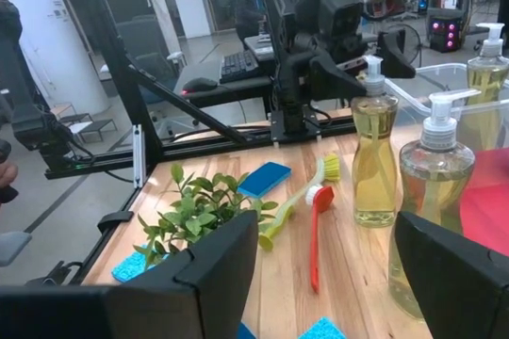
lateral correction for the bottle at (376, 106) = right 8.6 cm
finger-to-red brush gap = 42.1 cm
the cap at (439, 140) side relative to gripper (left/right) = right
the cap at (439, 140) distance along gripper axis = 15.3 cm
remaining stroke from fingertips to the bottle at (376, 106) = 28.4 cm
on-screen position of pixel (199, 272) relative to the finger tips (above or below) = below
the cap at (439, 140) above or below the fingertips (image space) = above
